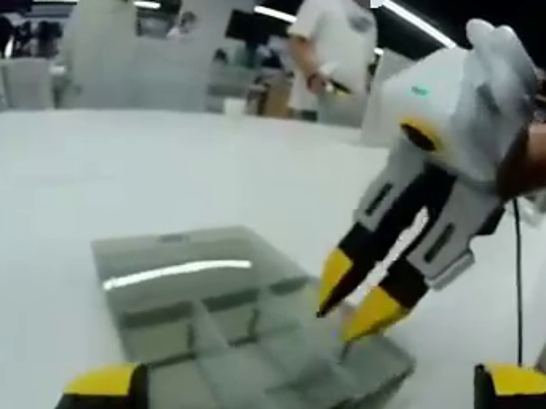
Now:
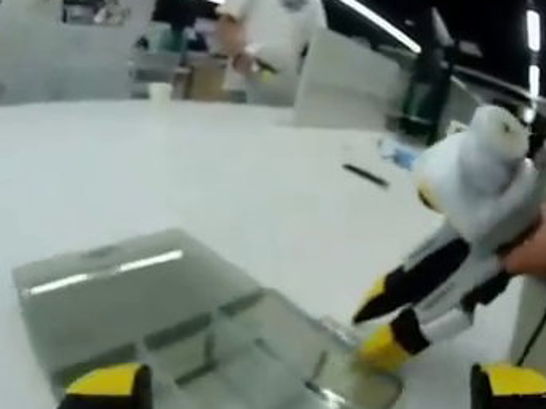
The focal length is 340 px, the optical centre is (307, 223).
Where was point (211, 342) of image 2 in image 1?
[256, 318]
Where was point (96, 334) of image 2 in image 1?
[159, 297]
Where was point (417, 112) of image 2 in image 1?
hidden
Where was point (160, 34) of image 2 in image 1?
[235, 50]
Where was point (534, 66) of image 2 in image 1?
out of view
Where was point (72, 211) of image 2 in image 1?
[147, 203]
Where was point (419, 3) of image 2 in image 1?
hidden
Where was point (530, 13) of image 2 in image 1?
out of view
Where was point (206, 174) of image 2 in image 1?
[272, 183]
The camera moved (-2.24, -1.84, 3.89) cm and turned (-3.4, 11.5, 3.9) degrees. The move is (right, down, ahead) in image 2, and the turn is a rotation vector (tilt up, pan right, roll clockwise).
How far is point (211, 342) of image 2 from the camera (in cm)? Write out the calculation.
Same point in image 1: (256, 318)
Lens distortion: too large to triangulate
Depth ≈ 20.8 cm
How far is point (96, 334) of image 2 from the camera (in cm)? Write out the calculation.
Same point in image 1: (159, 297)
Lens distortion: too large to triangulate
Depth ≈ 17.8 cm
